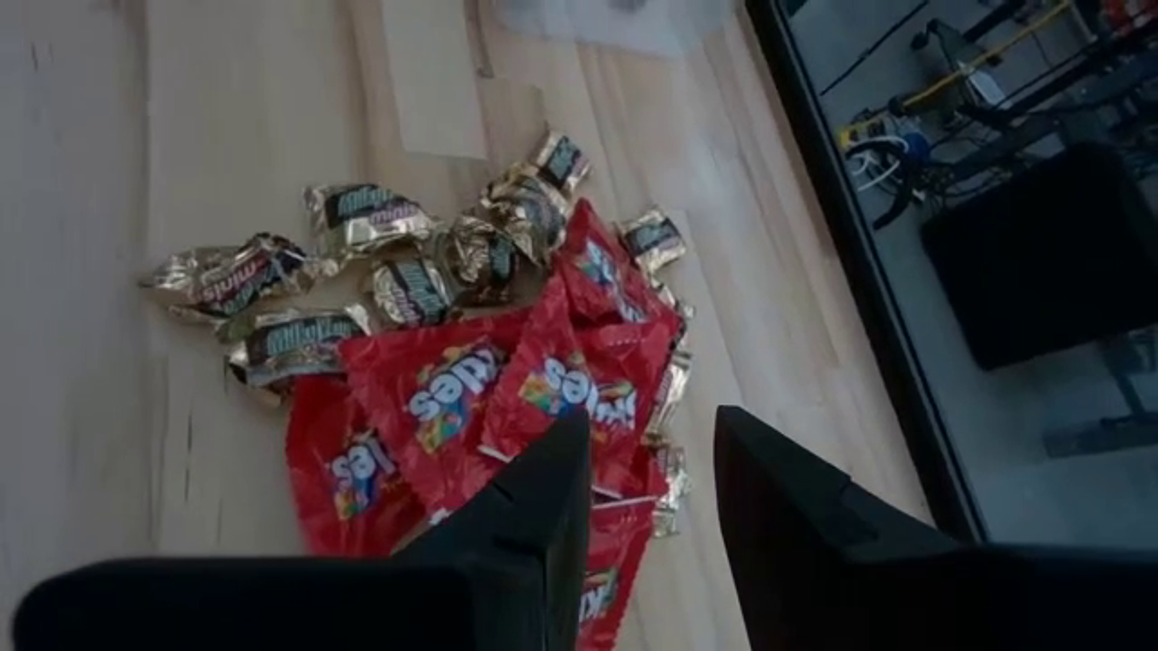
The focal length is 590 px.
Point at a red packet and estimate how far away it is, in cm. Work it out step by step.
Position in the image: (359, 507)
Edges: (293, 497), (380, 442)
Apparent span = sqrt((380 - 293)^2 + (497 - 442)^2) = 103 px
Physical span ≈ 3.2 cm
Distance from the camera = focal length * physical span / apparent span = 590 * 3.2 / 103 = 18.3 cm
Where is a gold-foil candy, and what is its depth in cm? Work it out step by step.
Position in the image: (364, 217)
Edges: (313, 229), (417, 203)
Apparent span = sqrt((417 - 313)^2 + (229 - 203)^2) = 107 px
Physical span ≈ 4.0 cm
Distance from the camera = focal length * physical span / apparent span = 590 * 4.0 / 107 = 22.1 cm
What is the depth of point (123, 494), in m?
0.173
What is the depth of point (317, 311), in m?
0.211
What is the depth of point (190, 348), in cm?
19.5
